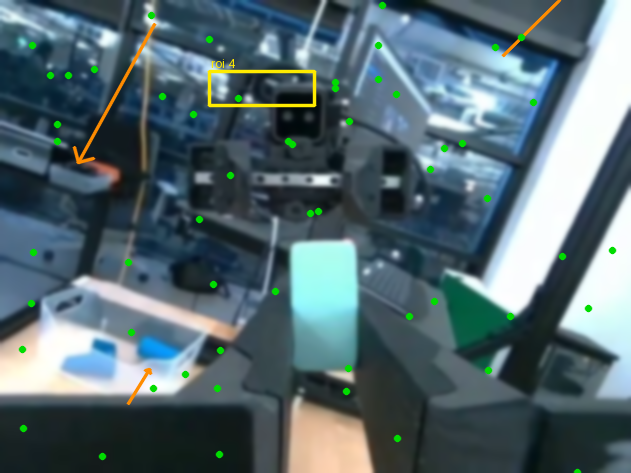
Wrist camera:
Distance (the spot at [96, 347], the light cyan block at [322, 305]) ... 0.6 m
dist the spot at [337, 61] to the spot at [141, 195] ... 1.9 m
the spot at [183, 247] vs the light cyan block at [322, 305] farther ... the spot at [183, 247]
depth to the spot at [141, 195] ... 2.5 m
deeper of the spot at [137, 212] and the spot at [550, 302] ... the spot at [137, 212]
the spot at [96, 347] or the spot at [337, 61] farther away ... the spot at [337, 61]
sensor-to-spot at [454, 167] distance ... 3.5 m
